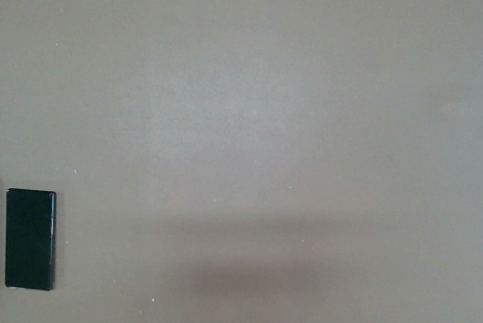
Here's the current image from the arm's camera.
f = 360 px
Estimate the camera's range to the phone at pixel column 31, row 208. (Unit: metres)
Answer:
0.554 m.
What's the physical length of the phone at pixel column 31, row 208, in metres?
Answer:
0.157 m.
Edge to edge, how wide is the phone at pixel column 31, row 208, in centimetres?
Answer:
7.5 cm.
